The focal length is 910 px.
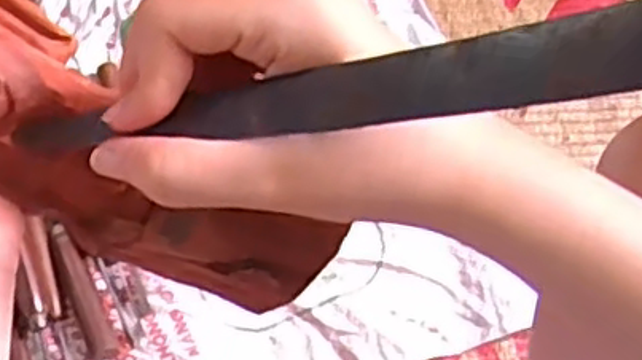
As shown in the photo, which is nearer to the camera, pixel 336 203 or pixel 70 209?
pixel 336 203

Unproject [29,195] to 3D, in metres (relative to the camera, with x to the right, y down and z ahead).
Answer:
(-0.096, 0.005, 0.296)

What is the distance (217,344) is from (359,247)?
0.128 metres

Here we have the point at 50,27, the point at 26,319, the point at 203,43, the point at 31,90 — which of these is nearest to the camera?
the point at 203,43

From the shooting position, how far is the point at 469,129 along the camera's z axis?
0.851 ft

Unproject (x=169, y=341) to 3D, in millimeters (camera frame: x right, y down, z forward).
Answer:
(-111, 118, 666)

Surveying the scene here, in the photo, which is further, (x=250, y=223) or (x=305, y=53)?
(x=250, y=223)

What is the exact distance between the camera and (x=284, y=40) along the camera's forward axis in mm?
244

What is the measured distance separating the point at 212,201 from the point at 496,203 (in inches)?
3.19

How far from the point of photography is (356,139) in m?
0.252

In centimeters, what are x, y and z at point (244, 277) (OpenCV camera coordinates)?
(-2.7, 3.5, 32.6)

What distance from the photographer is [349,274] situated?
0.687 m

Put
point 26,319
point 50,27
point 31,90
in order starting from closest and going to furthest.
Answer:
point 31,90, point 50,27, point 26,319

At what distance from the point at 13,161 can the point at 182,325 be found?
0.395 m

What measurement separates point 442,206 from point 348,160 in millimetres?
32

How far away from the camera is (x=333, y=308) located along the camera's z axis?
0.678 metres

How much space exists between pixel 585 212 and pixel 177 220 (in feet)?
0.416

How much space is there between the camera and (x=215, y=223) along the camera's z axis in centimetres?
30.4

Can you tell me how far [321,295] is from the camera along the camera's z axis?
0.680 m

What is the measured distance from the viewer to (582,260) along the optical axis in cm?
26.6

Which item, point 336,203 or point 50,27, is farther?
point 50,27

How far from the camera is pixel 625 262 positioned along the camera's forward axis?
26.6cm

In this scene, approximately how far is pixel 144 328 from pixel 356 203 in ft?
1.452
